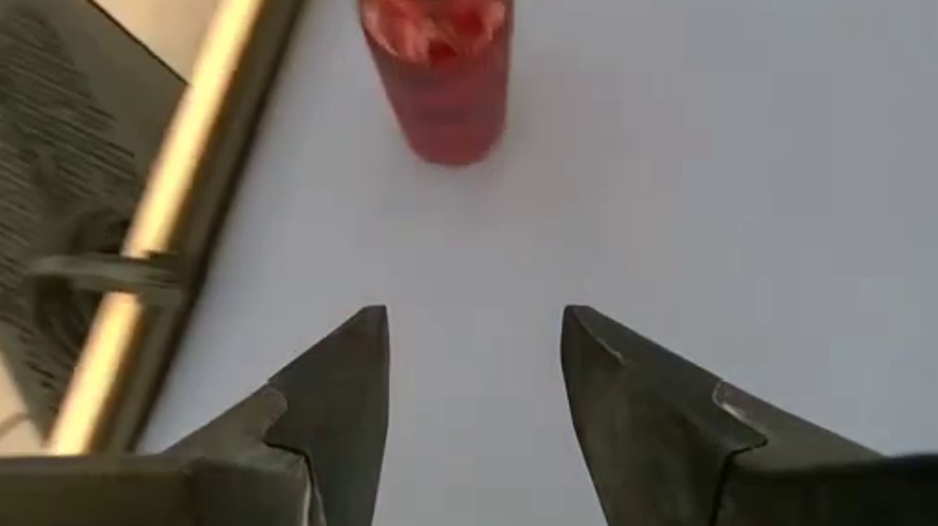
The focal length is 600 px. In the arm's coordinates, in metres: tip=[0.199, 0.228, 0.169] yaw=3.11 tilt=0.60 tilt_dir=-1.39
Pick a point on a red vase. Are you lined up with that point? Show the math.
Red vase: at (438, 30)
Going straight down, the gripper lands at: (498, 361)
Offset right in the image ≈ -0.012 m
Offset up in the image ≈ 0.098 m
Image right, in the arm's axes = (cos(yaw), sin(yaw)) = (cos(3.11), sin(3.11)) = (-1.000, 0.032)
Image up, in the arm's axes = (-sin(yaw), cos(yaw)) = (-0.032, -1.000)
Move = offset right × image right + offset up × image up = -0.012 × (-1.000, 0.032) + 0.098 × (-0.032, -1.000) = (0.009, -0.098) m
Goal = tip + move = (0.199, 0.228) + (0.009, -0.098) = (0.208, 0.130) m
Distance to move = √(0.009² + (-0.098)²) = 0.098 m
Lined up (within 0.02 m)? 0.098 ≥ 0.02, so no
